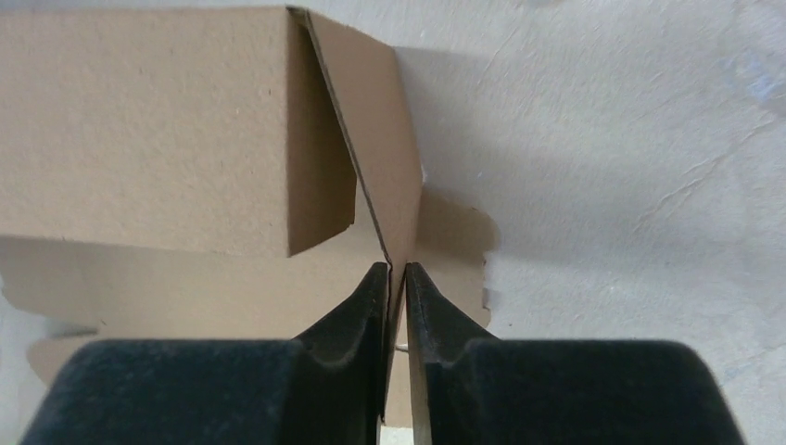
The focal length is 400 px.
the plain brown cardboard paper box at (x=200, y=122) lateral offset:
Left: 4.1 centimetres.
